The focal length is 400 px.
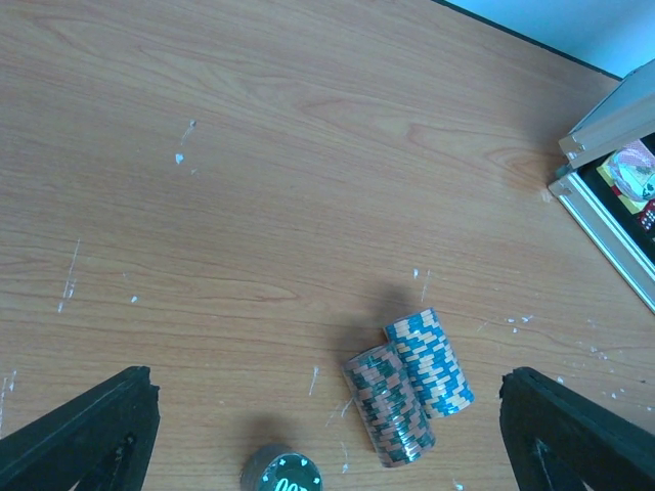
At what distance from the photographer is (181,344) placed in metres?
0.253

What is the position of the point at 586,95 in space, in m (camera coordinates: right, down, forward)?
(0.341, -0.196, 0.514)

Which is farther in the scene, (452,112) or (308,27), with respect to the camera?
(452,112)

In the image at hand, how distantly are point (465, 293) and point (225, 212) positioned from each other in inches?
8.28

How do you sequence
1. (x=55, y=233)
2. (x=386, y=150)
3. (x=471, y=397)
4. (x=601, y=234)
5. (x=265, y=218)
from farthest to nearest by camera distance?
(x=601, y=234)
(x=386, y=150)
(x=265, y=218)
(x=471, y=397)
(x=55, y=233)

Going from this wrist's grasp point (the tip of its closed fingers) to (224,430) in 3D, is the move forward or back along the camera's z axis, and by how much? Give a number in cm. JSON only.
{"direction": "forward", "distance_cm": 15.1}

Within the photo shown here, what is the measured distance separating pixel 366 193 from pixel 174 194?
0.506 feet

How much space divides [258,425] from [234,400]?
0.071 ft

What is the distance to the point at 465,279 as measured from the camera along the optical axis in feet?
1.144

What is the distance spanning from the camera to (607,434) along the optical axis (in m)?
0.061

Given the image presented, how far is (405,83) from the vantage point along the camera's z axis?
0.403 meters

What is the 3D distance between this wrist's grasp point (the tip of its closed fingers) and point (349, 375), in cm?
17.4

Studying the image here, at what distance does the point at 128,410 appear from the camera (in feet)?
0.266

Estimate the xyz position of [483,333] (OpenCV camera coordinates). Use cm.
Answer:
(13.5, 7.4, 33.7)

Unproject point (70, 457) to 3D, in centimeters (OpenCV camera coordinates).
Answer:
(-4.1, 3.4, 6.4)

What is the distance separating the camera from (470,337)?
33.1cm

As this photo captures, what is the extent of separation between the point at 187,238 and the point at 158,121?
0.095 meters

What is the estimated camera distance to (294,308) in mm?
287

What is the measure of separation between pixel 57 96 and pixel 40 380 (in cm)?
19.1

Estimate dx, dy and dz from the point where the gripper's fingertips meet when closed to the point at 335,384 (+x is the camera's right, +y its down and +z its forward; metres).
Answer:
(0.006, 0.061, 0.184)

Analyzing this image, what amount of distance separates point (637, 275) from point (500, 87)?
24.9 centimetres

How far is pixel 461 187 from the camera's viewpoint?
1.254 ft

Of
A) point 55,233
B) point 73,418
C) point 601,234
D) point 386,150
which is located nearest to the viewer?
point 73,418

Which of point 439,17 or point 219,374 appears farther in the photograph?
point 439,17

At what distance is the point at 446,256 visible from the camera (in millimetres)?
350

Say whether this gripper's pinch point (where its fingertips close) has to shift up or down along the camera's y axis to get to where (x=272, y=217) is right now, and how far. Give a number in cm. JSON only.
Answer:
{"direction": "up", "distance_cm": 5.7}
